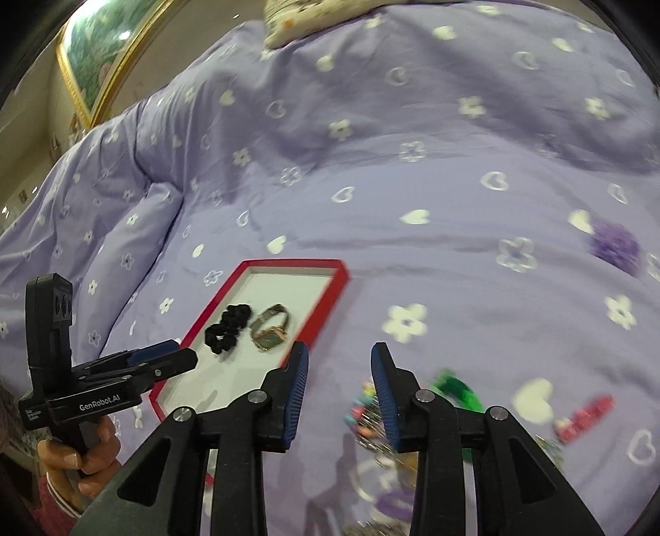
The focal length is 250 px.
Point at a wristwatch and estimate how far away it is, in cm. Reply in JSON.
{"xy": [269, 337], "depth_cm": 27.9}
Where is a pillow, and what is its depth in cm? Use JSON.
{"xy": [129, 250], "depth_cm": 55.6}
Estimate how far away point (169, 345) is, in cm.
20.3
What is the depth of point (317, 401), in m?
0.220
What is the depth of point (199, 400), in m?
0.273
